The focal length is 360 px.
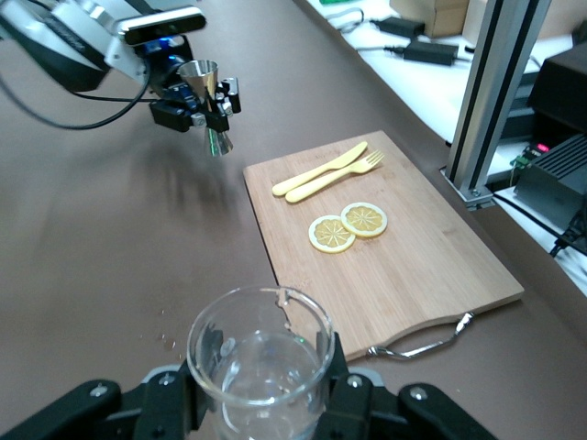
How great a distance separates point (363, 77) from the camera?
29.35 inches

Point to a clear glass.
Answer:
(261,354)

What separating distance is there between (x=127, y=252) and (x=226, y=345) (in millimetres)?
379

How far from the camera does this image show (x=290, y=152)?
59.2 centimetres

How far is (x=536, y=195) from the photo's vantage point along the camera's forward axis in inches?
17.49

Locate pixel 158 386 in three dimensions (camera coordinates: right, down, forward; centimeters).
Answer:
(-4.4, 5.2, 11.2)

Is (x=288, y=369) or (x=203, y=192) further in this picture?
(x=203, y=192)

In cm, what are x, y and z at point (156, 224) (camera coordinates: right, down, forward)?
(-20.1, 0.4, 51.1)

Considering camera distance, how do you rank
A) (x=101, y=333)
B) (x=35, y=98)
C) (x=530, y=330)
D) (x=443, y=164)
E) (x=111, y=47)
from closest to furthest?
1. (x=530, y=330)
2. (x=101, y=333)
3. (x=111, y=47)
4. (x=443, y=164)
5. (x=35, y=98)

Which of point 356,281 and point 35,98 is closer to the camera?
point 356,281

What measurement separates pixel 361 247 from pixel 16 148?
2.369 feet

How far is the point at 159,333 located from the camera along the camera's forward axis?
39.1 centimetres

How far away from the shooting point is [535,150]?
51.0 centimetres

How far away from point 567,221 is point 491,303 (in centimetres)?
16.3

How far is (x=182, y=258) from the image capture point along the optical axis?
46.0cm

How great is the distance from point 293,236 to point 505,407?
0.27 metres

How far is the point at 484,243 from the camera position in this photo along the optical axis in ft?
1.40

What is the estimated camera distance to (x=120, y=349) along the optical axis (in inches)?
15.06
